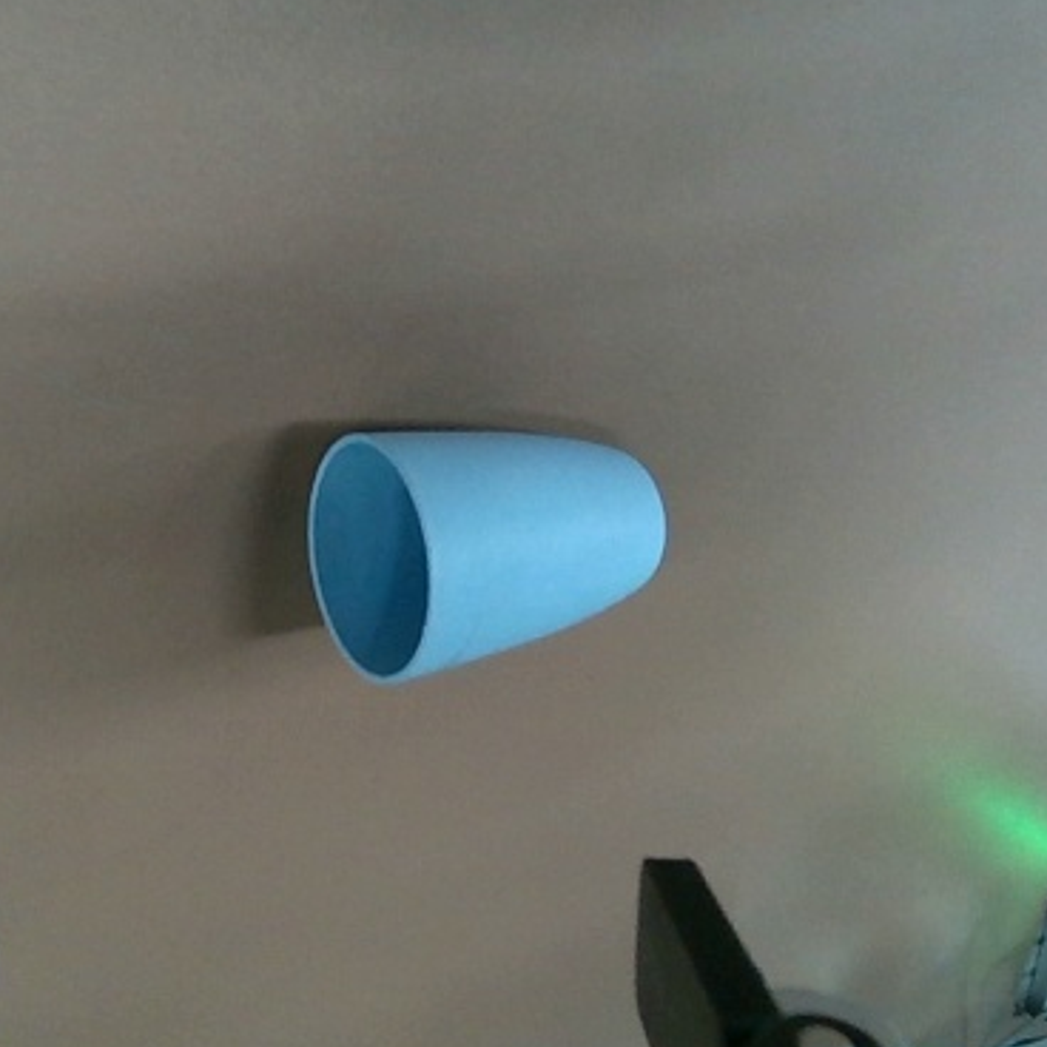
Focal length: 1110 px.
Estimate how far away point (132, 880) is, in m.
0.409
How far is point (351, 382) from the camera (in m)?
0.360
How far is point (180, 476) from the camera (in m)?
0.347
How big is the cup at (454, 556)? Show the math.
True size ≈ 12.2 cm
Endpoints: (308, 556), (664, 556)
Size in the image = 664 − 308 = 356 px
